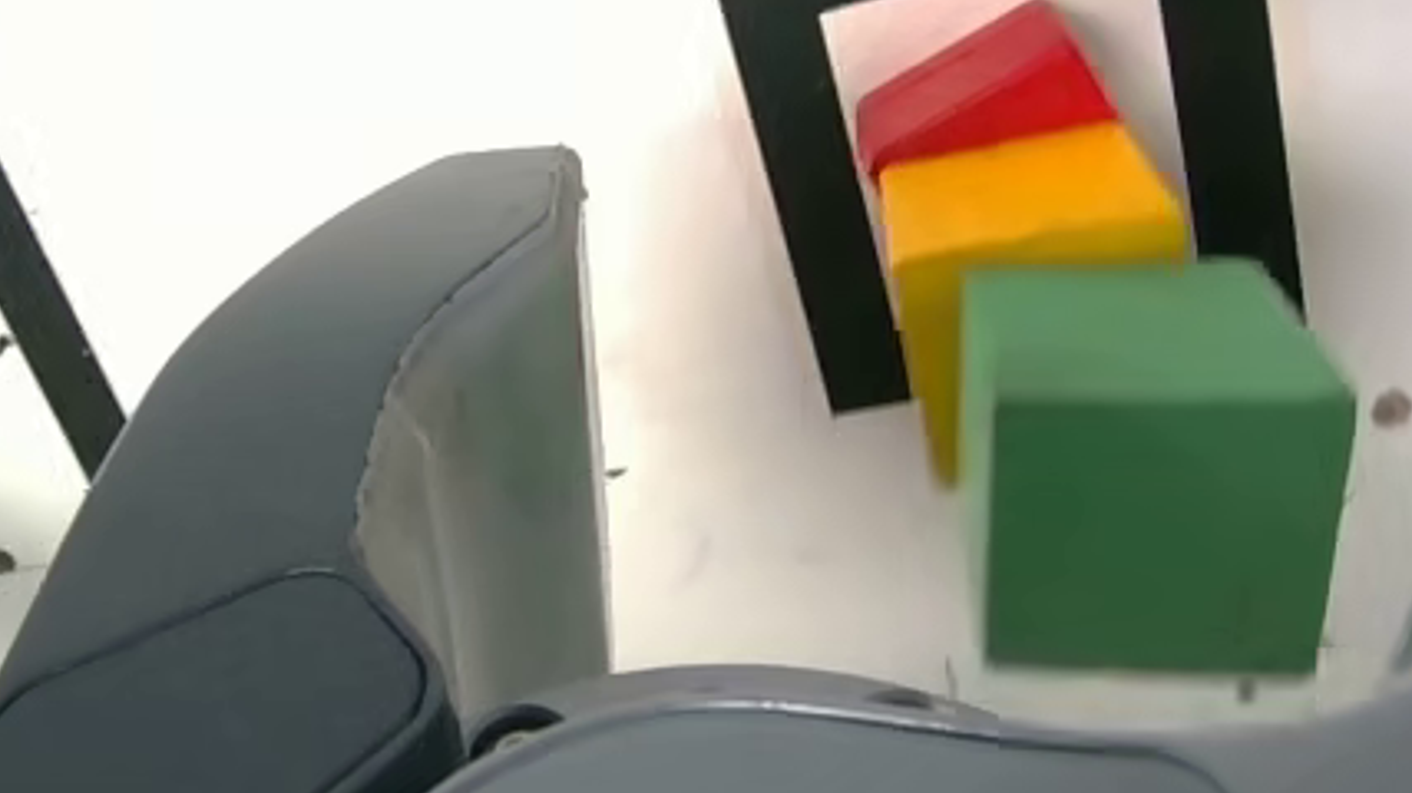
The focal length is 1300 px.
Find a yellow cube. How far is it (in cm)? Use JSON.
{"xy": [1073, 196], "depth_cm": 19.1}
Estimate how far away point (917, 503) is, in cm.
29.3
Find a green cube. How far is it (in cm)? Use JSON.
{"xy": [1159, 424], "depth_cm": 15.1}
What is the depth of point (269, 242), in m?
0.30
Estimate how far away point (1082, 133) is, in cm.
21.0
